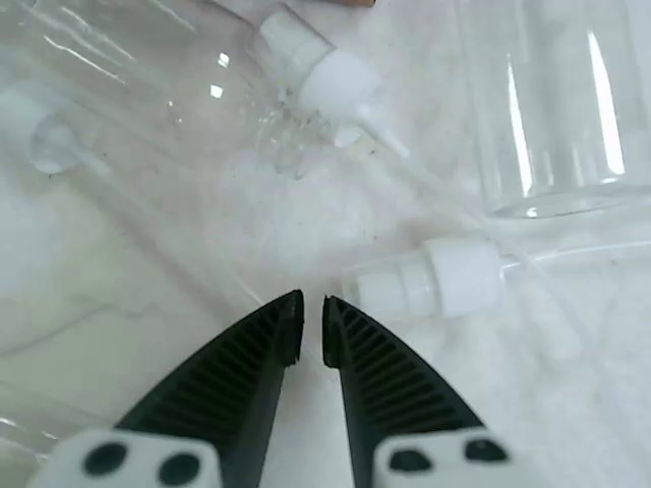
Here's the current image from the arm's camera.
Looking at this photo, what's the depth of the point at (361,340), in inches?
4.6
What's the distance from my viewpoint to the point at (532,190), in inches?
6.6
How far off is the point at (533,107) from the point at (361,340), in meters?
0.113
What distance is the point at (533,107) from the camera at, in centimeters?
16.9
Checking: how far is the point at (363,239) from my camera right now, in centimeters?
16.9
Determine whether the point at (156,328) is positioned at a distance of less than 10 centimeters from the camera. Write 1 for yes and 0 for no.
0
